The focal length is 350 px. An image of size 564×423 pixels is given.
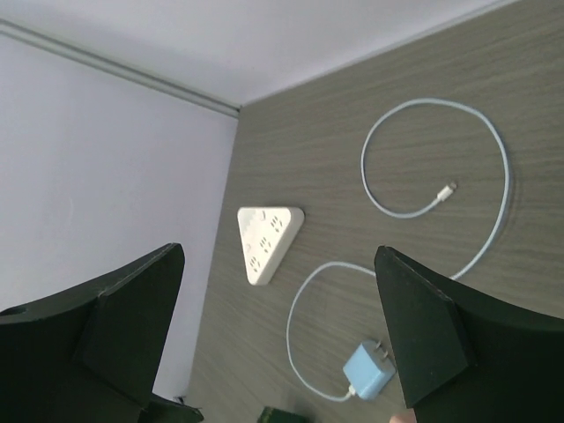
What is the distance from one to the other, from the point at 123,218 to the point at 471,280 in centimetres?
67.2

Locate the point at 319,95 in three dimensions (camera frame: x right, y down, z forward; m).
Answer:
(0.059, -0.188, 0.562)

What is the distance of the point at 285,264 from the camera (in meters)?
0.561

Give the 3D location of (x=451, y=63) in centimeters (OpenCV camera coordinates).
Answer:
(18.2, -15.9, 37.0)

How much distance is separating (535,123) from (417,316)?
28.0 centimetres

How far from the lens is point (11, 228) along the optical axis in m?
0.639

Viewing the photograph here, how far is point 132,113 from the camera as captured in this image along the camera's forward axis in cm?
73.1

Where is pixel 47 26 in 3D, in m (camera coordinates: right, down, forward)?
(-0.403, -0.315, 0.584)

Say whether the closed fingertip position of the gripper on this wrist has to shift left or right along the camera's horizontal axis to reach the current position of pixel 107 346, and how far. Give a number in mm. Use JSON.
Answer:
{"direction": "left", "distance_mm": 42}

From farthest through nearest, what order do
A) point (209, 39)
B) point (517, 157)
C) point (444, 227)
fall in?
1. point (209, 39)
2. point (444, 227)
3. point (517, 157)

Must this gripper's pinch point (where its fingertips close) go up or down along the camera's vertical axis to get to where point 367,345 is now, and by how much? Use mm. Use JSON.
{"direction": "down", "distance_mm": 131}

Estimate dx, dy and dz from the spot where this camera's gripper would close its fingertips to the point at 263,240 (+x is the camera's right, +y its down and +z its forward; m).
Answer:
(-0.028, 0.029, 0.409)

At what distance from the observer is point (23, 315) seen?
0.069 meters

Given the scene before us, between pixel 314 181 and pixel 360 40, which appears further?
pixel 314 181

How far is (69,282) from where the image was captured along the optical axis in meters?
0.697

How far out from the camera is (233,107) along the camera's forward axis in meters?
0.831

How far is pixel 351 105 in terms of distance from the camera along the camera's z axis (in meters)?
0.494

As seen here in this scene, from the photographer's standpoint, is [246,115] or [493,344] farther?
[246,115]

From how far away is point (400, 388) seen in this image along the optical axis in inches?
14.00

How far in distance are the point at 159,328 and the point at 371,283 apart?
326mm

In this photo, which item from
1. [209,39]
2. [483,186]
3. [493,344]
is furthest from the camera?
[209,39]

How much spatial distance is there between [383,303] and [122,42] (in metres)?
0.651

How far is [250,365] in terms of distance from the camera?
0.594 metres

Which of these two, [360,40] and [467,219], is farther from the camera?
[360,40]

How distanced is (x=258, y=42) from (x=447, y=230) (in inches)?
15.01

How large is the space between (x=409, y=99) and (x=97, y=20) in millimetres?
487

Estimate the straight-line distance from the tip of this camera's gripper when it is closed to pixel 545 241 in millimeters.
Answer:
246
